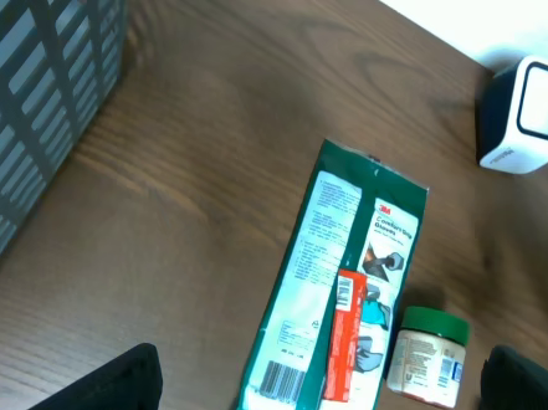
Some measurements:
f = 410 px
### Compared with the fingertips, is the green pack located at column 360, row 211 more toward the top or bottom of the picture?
top

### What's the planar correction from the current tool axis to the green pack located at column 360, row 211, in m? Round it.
0.04 right / 0.11 down

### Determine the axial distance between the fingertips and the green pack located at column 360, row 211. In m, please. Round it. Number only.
0.32

